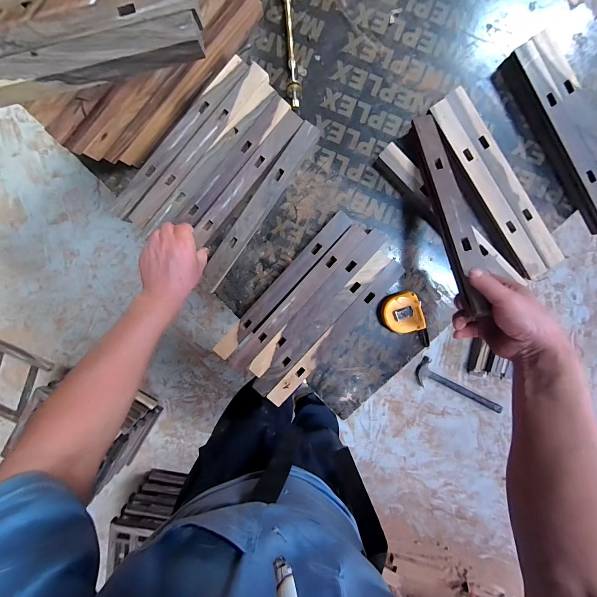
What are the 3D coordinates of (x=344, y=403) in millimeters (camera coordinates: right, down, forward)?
(86, 198, 535)

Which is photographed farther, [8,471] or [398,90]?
[398,90]

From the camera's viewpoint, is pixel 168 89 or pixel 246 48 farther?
pixel 246 48

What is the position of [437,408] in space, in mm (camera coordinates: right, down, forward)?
(638, 504, 1299)

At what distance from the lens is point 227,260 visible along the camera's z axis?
48.4 centimetres

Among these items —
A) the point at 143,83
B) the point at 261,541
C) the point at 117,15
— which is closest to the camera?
the point at 261,541

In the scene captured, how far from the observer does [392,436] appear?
1316 millimetres

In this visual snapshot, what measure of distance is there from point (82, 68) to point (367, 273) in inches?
17.93

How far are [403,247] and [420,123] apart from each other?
0.196 metres

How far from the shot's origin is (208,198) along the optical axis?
1.568ft

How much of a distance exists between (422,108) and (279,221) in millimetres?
306

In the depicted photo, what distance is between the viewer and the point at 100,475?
41.39 inches

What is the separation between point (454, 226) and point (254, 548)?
0.432 meters

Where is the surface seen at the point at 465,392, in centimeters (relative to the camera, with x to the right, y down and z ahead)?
(76.0, 42.6, 128.9)

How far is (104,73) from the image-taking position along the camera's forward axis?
1.111ft

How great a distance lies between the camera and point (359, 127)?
48.7cm

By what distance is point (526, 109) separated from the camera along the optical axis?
46.8cm

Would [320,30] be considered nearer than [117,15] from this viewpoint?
No

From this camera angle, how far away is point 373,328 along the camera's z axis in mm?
516

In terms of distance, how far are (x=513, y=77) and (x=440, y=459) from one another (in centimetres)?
143.5

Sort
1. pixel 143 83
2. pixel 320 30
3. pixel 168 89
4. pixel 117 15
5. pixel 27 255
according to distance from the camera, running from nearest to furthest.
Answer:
pixel 117 15 → pixel 143 83 → pixel 168 89 → pixel 320 30 → pixel 27 255

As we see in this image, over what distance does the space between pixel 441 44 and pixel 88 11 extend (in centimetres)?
50.6

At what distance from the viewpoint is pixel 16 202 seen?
1268 mm
